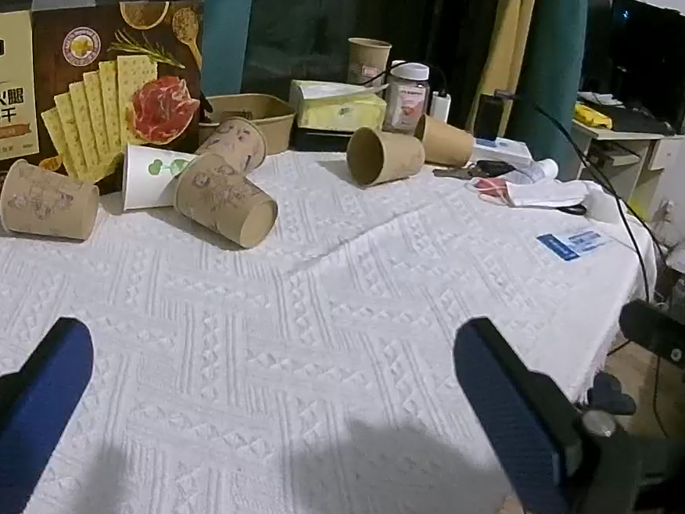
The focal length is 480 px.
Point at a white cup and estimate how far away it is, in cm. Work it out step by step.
Position in the image: (148, 175)
Edges: (154, 207), (161, 148)
Span in pixels = sqrt((161 - 154)^2 + (207 - 148)^2) = 59 px
Actual span: about 6.1 cm
Distance = focal length * actual span / span in pixels = 480 * 6.1 / 59 = 49.6 cm
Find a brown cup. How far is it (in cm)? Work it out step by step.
Position in the image: (213, 196)
Edges: (181, 175), (274, 224)
Span in pixels = sqrt((274 - 181)^2 + (224 - 175)^2) = 105 px
Actual span: about 10.1 cm
Distance = focal length * actual span / span in pixels = 480 * 10.1 / 105 = 46.2 cm
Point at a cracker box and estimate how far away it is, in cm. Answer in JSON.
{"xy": [48, 66], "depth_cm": 43.1}
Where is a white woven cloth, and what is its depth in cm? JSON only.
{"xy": [274, 465], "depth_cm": 24.8}
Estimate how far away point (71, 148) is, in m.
0.482
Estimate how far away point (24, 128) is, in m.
0.441
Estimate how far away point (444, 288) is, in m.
0.417
